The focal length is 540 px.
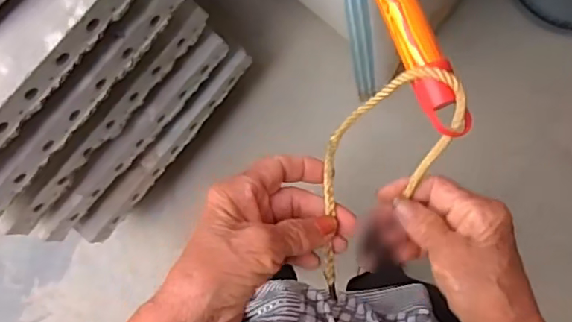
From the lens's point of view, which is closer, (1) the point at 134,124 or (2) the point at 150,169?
(1) the point at 134,124

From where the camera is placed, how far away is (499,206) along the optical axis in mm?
340

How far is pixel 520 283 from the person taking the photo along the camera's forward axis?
322 mm

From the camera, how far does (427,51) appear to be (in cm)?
33.0

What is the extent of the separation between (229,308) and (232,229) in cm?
4.2

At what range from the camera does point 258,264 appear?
296 millimetres

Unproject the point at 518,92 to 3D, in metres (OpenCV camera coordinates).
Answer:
(0.453, -0.133, 1.058)

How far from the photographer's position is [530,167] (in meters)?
1.039

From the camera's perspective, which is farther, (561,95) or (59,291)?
(59,291)

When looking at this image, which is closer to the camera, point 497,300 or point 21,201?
point 497,300

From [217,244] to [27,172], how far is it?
0.591 metres

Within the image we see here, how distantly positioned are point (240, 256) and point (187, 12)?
63.6 centimetres

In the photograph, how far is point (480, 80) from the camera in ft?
3.542

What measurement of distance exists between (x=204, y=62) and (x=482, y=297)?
2.425 feet

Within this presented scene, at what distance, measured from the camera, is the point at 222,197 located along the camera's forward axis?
0.317m

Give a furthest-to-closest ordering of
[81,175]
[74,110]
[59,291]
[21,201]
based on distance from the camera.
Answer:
[59,291]
[81,175]
[21,201]
[74,110]

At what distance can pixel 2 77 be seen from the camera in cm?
64.9

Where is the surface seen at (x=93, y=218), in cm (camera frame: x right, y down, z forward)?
(-37.7, 11.1, 106.8)

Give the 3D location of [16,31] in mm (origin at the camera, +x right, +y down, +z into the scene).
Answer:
(-335, -161, 666)

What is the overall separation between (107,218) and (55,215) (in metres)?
0.141

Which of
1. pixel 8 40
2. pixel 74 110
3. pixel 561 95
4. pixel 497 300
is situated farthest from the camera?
pixel 561 95

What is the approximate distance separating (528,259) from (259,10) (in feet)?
2.507

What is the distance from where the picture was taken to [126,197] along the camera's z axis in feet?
3.568
